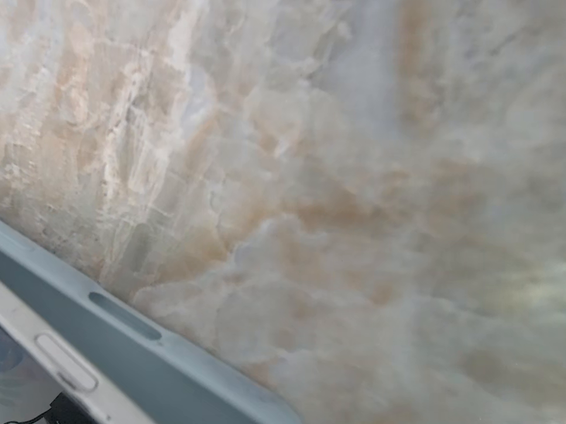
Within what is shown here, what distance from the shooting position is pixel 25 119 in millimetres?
97

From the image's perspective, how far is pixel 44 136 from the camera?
9.6 cm

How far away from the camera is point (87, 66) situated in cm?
9.2

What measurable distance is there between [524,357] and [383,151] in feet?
0.134

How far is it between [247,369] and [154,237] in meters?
0.037

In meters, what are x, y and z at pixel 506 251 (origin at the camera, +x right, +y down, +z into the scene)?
(0.035, 0.007, 0.081)

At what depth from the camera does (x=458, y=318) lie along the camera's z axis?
0.083m

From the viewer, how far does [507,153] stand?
3.13 inches

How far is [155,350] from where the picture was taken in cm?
8.8

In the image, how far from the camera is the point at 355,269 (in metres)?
0.085

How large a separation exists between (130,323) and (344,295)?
0.050 metres

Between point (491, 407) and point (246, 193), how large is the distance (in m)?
0.058

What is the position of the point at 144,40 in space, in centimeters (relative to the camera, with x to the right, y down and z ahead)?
(-3.1, -3.6, 8.8)

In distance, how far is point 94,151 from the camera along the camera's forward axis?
0.094 m
